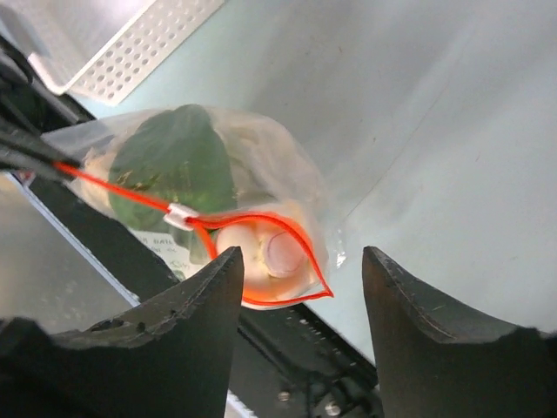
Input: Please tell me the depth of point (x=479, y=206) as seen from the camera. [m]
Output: 0.359 meters.
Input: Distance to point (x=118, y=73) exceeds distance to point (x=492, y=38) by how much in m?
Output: 0.074 meters.
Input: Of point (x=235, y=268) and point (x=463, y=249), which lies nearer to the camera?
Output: Point (x=235, y=268).
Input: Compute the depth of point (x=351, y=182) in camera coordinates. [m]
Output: 0.398 meters.
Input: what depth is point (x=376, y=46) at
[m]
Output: 0.398 meters.
